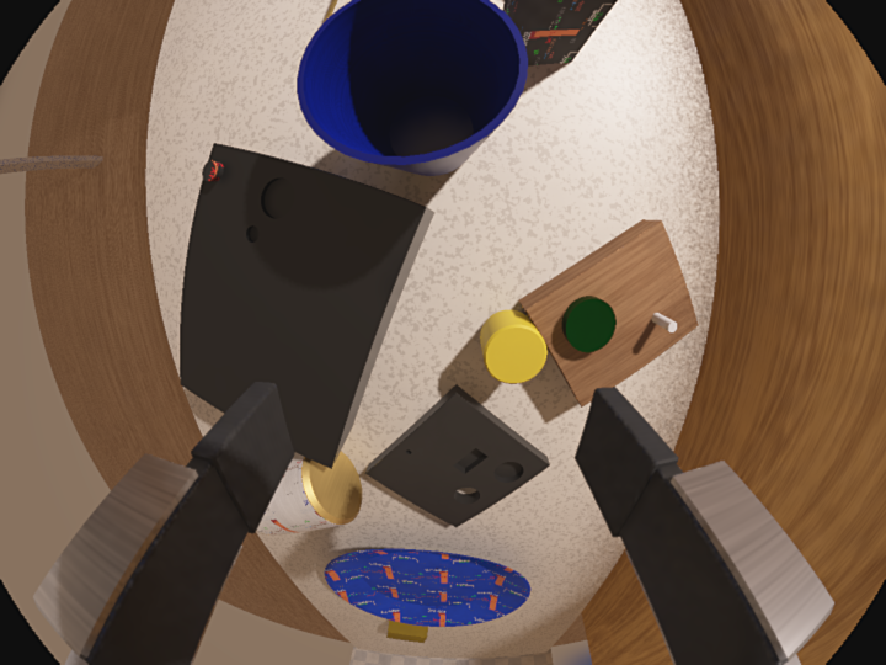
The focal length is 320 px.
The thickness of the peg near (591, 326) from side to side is 1.4 in.
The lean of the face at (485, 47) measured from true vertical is 8 deg.
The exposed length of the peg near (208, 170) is 0.3 in.
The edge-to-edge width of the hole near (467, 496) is 0.9 in.
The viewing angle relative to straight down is 19 deg.
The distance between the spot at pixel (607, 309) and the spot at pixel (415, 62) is 7.3 in.
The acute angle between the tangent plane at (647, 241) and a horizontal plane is 0 deg.
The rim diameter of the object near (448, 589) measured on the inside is 10.7 in.
